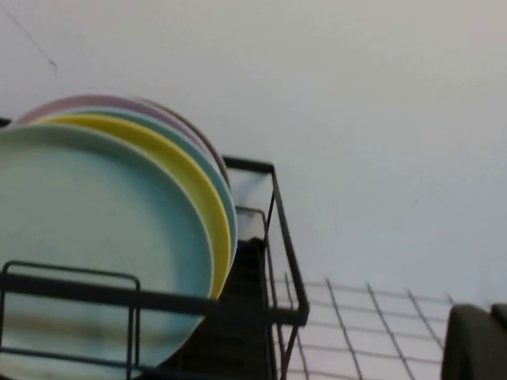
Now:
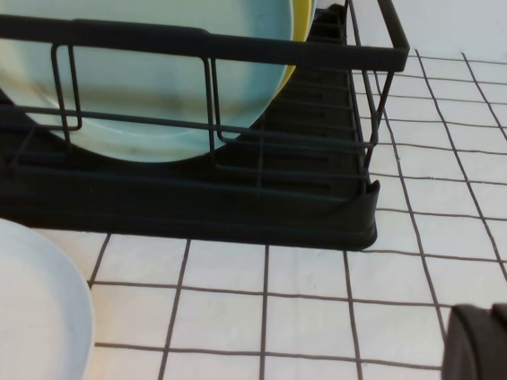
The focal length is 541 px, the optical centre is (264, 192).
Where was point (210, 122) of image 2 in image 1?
[129, 360]
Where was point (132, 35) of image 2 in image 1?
[65, 284]
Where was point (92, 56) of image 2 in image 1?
hidden
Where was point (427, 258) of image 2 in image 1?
out of view
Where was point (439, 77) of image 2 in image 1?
[348, 305]
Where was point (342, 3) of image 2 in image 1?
[261, 238]
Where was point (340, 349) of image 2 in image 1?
out of view
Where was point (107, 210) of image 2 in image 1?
out of view
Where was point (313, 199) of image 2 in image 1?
out of view
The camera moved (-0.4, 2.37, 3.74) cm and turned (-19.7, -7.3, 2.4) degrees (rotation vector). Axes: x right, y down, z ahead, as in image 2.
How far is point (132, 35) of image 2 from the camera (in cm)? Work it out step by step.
In image 1: (65, 284)
Lens distortion: small
With the camera's turn undone = (65, 284) rotated by (19.7, 7.3, -2.4) degrees = (141, 103)
Shift in y = 103 - 35 = 68 px
Pixels from centre = 103 - 192 = -89 px
Depth = (focal length * move down - pixels from centre * move ahead) / shift = (541 * 2.37 - (-89) * 3.74) / 68 = (1282.17 - (-332.86)) / 68 = 1615.03 / 68 = 23.8 cm
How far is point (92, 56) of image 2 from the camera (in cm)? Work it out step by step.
In image 1: hidden, so can't triangulate
Depth: about 32.8 cm
